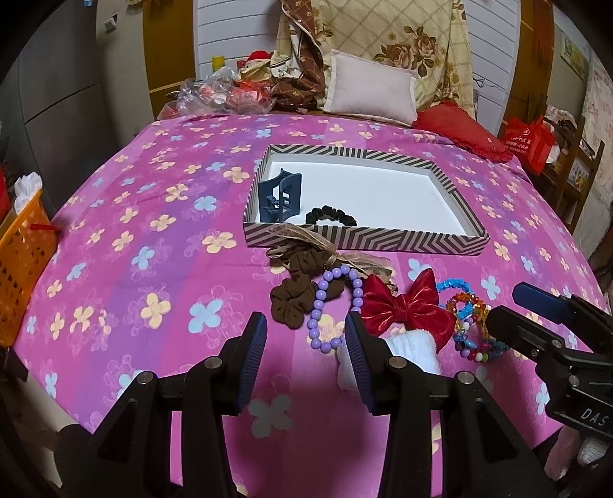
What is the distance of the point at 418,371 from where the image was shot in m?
0.070

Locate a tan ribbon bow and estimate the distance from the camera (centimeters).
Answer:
[325,247], 22.7 centimeters

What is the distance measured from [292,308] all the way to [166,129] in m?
0.711

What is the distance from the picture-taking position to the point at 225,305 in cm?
22.3

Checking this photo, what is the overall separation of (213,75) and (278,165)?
78.6cm

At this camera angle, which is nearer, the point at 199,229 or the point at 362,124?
the point at 199,229

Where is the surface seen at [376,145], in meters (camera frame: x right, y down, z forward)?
(0.158, -0.256, 0.479)

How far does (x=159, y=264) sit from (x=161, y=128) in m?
0.604

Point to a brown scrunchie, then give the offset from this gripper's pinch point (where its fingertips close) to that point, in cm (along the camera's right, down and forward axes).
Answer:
(290,303), offset (-1.4, 0.6, 7.5)

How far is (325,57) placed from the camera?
77.3 cm

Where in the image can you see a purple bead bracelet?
(337, 306)

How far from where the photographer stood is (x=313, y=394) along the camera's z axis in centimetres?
17.1

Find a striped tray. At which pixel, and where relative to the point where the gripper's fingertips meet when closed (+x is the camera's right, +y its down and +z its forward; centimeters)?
[345,237], offset (4.3, -5.7, 12.8)

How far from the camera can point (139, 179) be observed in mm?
397

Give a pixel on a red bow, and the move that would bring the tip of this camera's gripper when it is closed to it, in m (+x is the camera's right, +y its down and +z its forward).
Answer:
[402, 306], offset (0.090, 0.011, 0.075)

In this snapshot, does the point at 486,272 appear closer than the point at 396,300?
No

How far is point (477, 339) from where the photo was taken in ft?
0.646

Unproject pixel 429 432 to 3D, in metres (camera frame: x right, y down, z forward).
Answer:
(0.033, 0.047, 0.044)

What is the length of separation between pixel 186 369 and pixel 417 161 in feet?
1.626

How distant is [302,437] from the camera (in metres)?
0.146

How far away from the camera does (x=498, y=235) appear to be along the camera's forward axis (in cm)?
32.1

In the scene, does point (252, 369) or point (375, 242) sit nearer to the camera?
point (252, 369)

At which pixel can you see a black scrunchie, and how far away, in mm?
(331, 215), 303 mm
